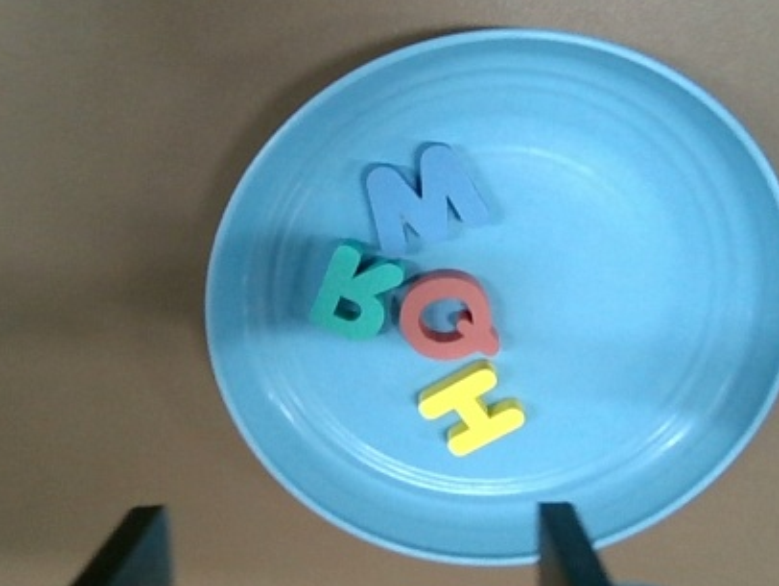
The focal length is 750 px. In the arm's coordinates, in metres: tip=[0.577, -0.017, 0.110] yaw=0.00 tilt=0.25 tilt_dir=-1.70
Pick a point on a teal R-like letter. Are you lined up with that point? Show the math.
Teal R-like letter: pixel (350, 308)
Spot straight below the gripper: (379, 315)
Gap right in the image ≈ -0.010 m
Gap up in the image ≈ 0.001 m
Image right, in the arm's axes = (cos(yaw), sin(yaw)) = (cos(0.00), sin(0.00)) = (1.000, 0.000)
Image up, in the arm's axes = (-sin(yaw), cos(yaw)) = (0.000, 1.000)
Move = gap right × image right + gap up × image up = -0.010 × (1.000, 0.000) + 0.001 × (0.000, 1.000) = (-0.010, 0.001) m
New position = tip + move = (0.577, -0.017) + (-0.010, 0.001) = (0.567, -0.016) m
Distance to move = √((-0.010)² + 0.001²) = 0.010 m
Lined up (within 0.02 m)? 0.010 < 0.02, so yes
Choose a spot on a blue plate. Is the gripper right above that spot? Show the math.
Blue plate: pixel (636, 254)
Spot straight below the gripper: (379, 315)
Gap right in the image ≈ 0.090 m
Gap up in the image ≈ 0.021 m
Image right, in the arm's axes = (cos(yaw), sin(yaw)) = (cos(0.00), sin(0.00)) = (1.000, 0.000)
Image up, in the arm's axes = (-sin(yaw), cos(yaw)) = (0.000, 1.000)
Move = gap right × image right + gap up × image up = 0.090 × (1.000, 0.000) + 0.021 × (0.000, 1.000) = (0.090, 0.021) m
New position = tip + move = (0.577, -0.017) + (0.090, 0.021) = (0.667, 0.004) m
Distance to move = √(0.090² + 0.021²) = 0.092 m
Lined up (within 0.02 m)? 0.092 ≥ 0.02, so no
